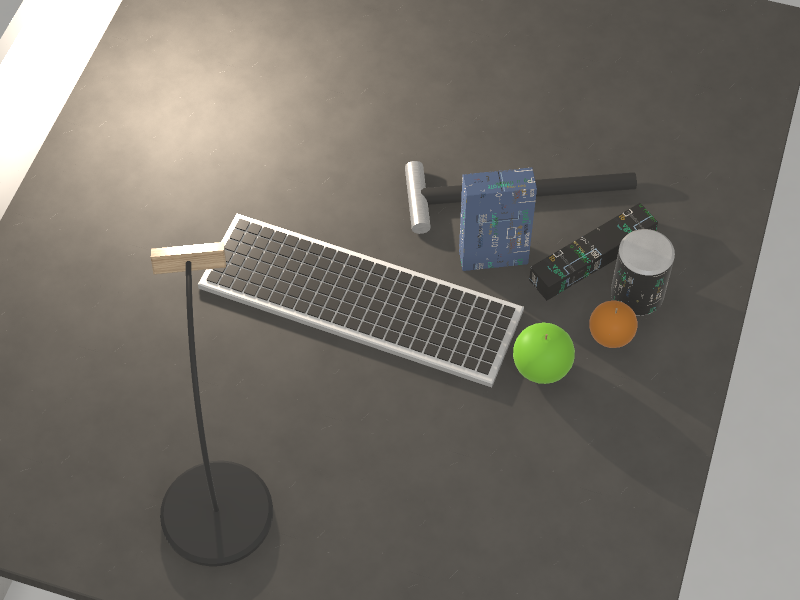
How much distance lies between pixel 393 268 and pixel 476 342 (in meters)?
0.166

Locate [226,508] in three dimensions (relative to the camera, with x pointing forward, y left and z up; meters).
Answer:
(1.983, 0.220, -0.265)

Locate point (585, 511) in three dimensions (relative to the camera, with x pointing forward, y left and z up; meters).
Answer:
(1.997, -0.237, -0.270)

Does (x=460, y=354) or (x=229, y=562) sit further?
(x=460, y=354)

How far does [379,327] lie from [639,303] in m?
0.355

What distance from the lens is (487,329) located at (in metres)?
2.123

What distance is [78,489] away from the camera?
201.8cm

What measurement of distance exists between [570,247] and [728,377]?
280 mm

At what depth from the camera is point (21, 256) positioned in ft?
7.253

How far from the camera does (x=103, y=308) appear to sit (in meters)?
2.164

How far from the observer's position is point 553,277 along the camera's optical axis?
2144 mm

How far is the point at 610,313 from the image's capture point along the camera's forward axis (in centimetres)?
208.6

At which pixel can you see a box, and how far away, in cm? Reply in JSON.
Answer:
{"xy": [496, 218], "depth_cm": 209.3}

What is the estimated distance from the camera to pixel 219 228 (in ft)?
7.332

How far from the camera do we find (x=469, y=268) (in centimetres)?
218.9

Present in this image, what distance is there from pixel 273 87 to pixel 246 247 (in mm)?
306

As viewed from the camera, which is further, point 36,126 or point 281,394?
point 36,126

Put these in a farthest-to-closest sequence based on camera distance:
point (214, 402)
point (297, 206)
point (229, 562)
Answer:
point (297, 206) > point (214, 402) > point (229, 562)
